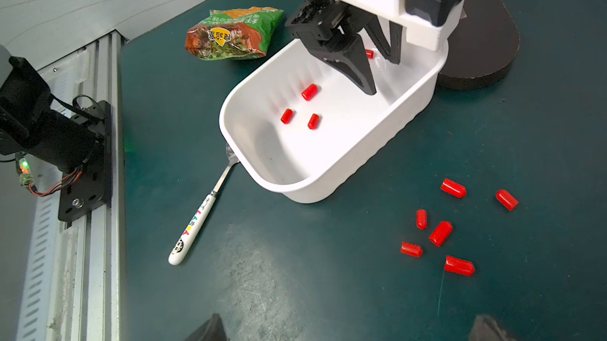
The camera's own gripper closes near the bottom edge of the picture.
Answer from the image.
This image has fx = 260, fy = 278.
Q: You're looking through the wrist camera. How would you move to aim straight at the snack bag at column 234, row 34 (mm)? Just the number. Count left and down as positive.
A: 158, -107
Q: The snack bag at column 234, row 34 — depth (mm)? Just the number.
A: 367
